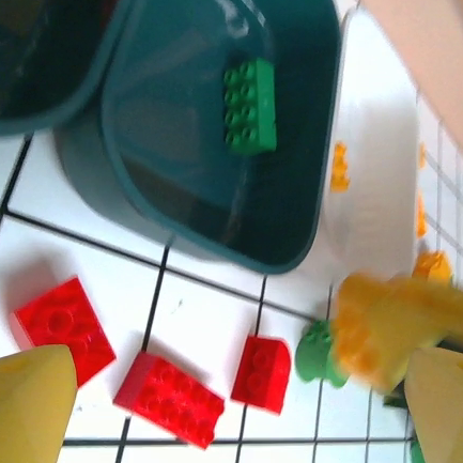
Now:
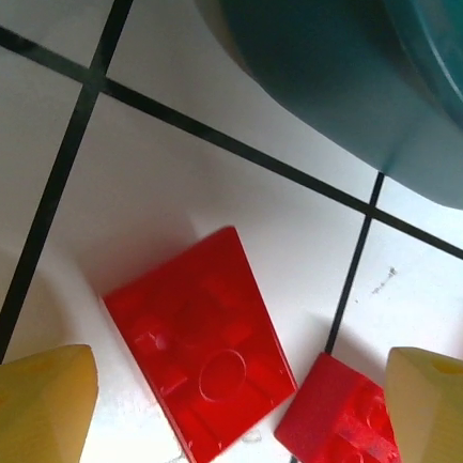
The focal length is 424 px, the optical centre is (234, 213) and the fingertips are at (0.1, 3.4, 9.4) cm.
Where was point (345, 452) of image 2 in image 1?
[149, 397]
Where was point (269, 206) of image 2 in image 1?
[99, 267]
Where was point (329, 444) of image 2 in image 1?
[140, 394]
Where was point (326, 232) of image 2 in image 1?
[134, 280]
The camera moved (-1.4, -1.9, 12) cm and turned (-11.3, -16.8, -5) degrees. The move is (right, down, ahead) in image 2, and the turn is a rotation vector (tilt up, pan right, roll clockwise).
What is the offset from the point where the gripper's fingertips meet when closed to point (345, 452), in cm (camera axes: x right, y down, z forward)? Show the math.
In image 1: (149, 397)
Lens distortion: small
With the camera's turn undone = (149, 397) rotated by (11.3, 16.8, 5) degrees = (265, 299)
Parallax in y = 299 - 452 = -153 px
Pixels from centre = 299 - 213 = 86 px
Depth = (focal length * move down - pixels from centre * move ahead) / parallax = (424 * (-1.9) - 86 * 12) / (-153) = (-805.6 - 1032) / (-153) = -1837.6 / (-153) = 12.0 cm
Right of the camera = (x - centre x) * depth / focal length = (345 - 234) * 12.0 / 424 = 3.1 cm
Down from the camera = (y - centre y) * depth / focal length = (452 - 213) * 12.0 / 424 = 6.8 cm
From the fingertips = (right, down, depth) - fingertips = (3.1, 6.8, 12.0) - (0.1, 3.4, 9.4) = (3.0, 3.4, 2.6) cm
Between the fingers? no
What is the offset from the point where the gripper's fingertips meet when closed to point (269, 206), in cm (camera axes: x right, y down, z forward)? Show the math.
In image 1: (99, 267)
Lens distortion: small
With the camera's turn undone = (99, 267) rotated by (11.3, 16.8, 5) degrees = (228, 176)
Parallax in x = 228 - 269 = -41 px
Pixels from centre = 228 - 234 = -6 px
Depth = (focal length * move right - pixels from centre * move ahead) / parallax = (424 * (-1.4) - (-6) * 12) / (-41) = (-593.6 - (-72)) / (-41) = -521.6 / (-41) = 12.7 cm
Right of the camera = (x - centre x) * depth / focal length = (269 - 234) * 12.7 / 424 = 1.0 cm
Down from the camera = (y - centre y) * depth / focal length = (206 - 213) * 12.7 / 424 = -0.2 cm
From the fingertips = (right, down, depth) - fingertips = (1.0, -0.2, 12.7) - (0.1, 3.4, 9.4) = (0.9, -3.6, 3.3) cm
Between the fingers? no
